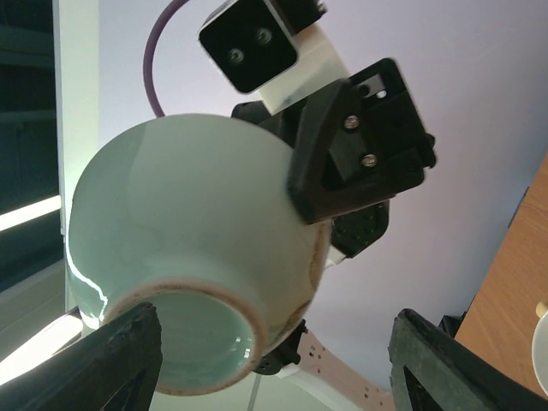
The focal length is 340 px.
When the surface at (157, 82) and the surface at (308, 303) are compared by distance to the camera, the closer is the surface at (308, 303).
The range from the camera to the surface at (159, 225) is 0.107 metres.
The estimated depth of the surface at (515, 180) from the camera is 0.631 metres.
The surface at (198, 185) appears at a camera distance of 0.112 metres.
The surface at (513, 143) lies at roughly 0.613 metres from the camera.
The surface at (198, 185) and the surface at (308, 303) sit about 0.065 metres from each other.
